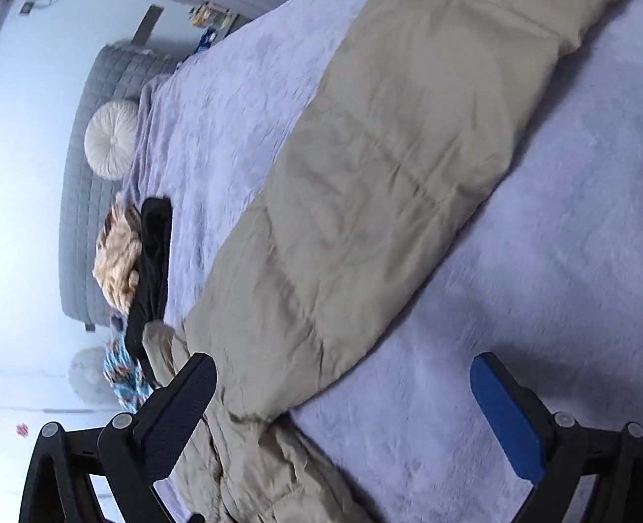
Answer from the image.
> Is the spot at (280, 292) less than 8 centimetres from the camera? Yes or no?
no
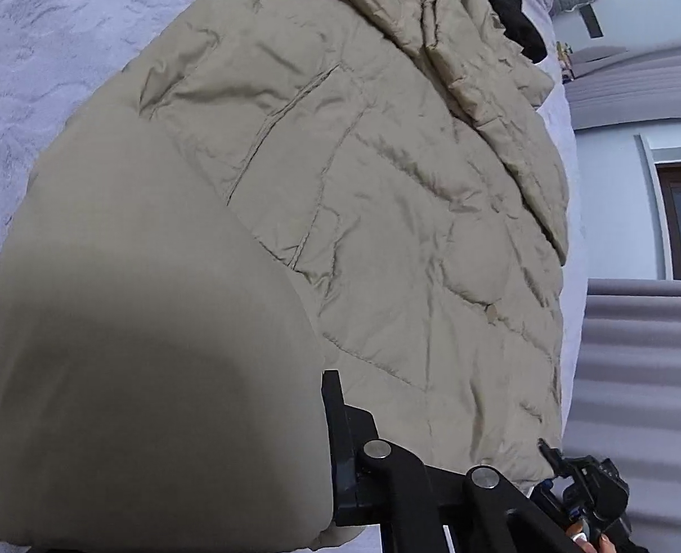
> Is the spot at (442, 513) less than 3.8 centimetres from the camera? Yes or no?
no
